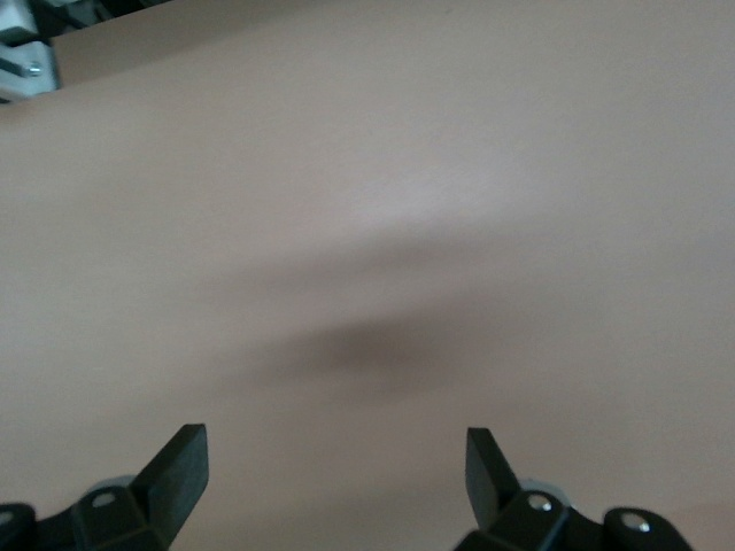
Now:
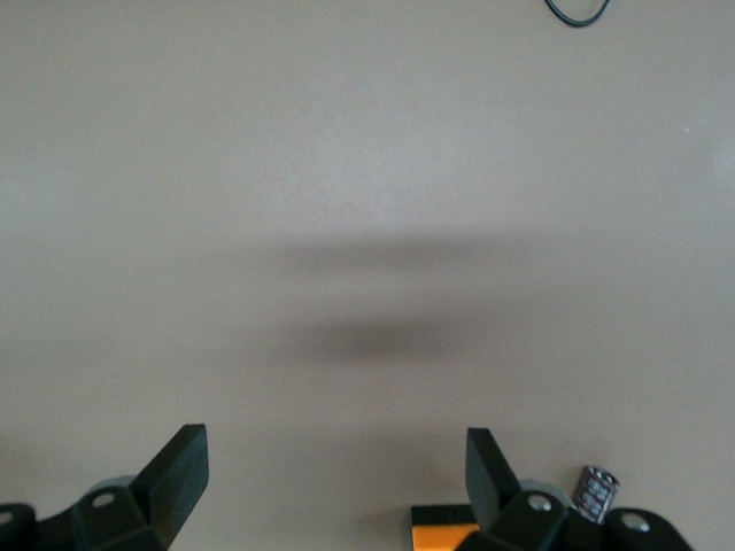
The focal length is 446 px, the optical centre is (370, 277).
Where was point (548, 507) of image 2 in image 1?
on the gripper
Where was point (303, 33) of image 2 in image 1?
[542, 45]
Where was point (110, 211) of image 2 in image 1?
[342, 293]
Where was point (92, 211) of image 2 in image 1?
[320, 297]
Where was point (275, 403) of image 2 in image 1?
[566, 481]
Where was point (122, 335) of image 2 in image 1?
[372, 434]
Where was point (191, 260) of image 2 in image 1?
[444, 331]
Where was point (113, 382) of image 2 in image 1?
[368, 490]
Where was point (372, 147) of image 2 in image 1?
[644, 158]
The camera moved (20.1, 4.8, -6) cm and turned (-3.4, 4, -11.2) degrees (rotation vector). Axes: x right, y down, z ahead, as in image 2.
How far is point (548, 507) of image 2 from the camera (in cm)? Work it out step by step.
Same point in image 1: it moves with the camera, so can't triangulate
Depth: about 10.1 cm
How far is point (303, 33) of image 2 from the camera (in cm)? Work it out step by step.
Same point in image 1: (542, 45)
Lens distortion: small
Without the rotation = (542, 45) rotated by (3.4, -4, 11.2) degrees = (556, 53)
Disparity in x = 556 - 303 = 253 px
Pixels from centre = 556 - 370 = 186 px
Depth = (focal length * move right - pixels from centre * move ahead) / disparity = (446 * 20.1 - 186 * (-6)) / 253 = (8964.6 - (-1116)) / 253 = 10080.6 / 253 = 39.8 cm
